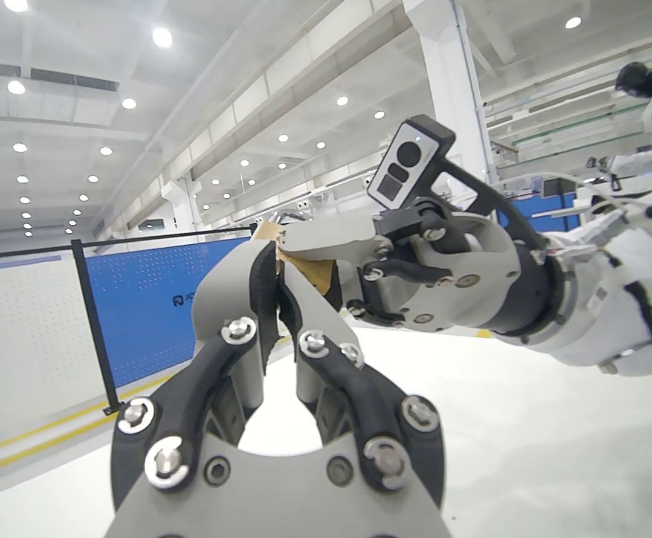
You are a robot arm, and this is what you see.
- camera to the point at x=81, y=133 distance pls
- 6.243 m
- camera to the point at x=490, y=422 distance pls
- 0.362 m
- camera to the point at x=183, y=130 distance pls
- 7.531 m
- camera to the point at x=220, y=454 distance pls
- 0.063 m
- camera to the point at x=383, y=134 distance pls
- 7.251 m
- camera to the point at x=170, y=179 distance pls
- 8.286 m
